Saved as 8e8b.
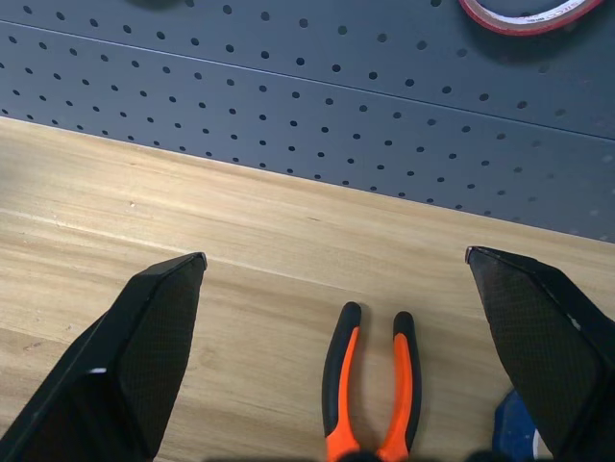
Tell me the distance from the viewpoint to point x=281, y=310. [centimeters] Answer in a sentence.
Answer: Point x=281, y=310 sits about 24.1 cm away.
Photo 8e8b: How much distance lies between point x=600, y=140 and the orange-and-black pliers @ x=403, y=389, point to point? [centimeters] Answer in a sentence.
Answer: I'd say 20.4 cm.
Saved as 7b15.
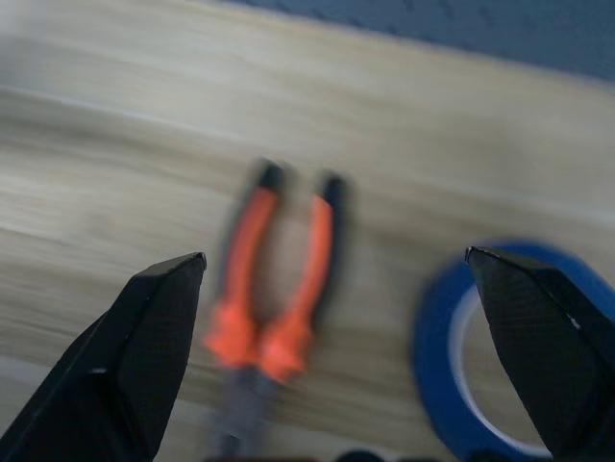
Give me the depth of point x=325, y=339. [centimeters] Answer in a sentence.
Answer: Its depth is about 17.2 cm.
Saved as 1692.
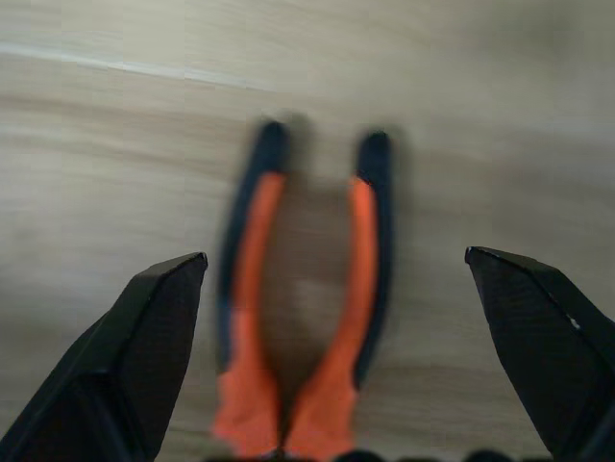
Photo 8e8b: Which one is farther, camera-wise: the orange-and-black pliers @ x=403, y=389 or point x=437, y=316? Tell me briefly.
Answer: Point x=437, y=316, by depth.
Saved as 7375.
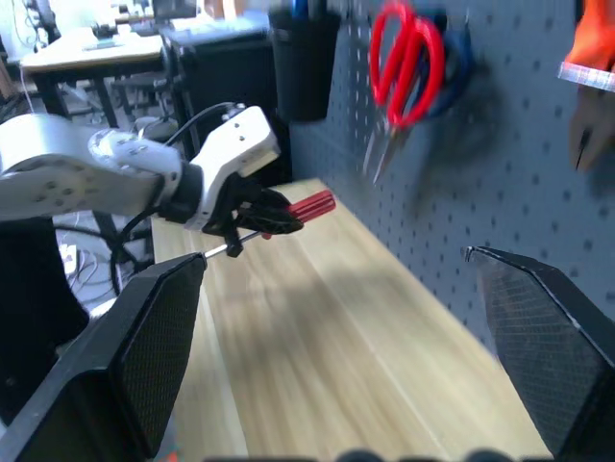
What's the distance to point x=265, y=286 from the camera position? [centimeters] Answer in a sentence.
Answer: It's about 45.4 cm away.
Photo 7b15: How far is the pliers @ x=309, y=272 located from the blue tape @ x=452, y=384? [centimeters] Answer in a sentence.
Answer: My estimate is 8.0 cm.
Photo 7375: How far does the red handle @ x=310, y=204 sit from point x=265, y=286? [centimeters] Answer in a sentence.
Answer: I'd say 11.9 cm.
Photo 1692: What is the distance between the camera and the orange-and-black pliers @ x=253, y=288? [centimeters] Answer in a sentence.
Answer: I'd estimate 12.6 cm.
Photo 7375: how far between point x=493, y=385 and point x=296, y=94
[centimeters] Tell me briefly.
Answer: Straight line: 34.8 cm.
